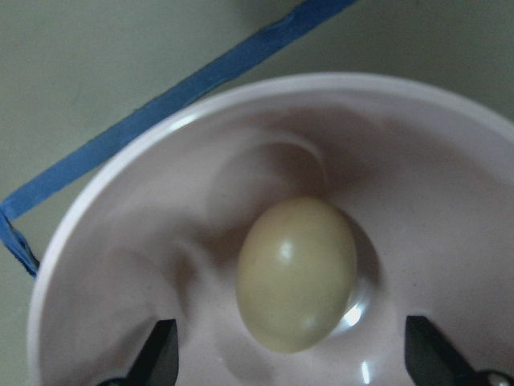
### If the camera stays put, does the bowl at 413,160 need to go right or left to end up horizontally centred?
left

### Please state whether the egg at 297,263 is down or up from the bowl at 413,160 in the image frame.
down

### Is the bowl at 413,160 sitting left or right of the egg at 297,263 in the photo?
right

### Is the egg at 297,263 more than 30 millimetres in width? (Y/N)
Y

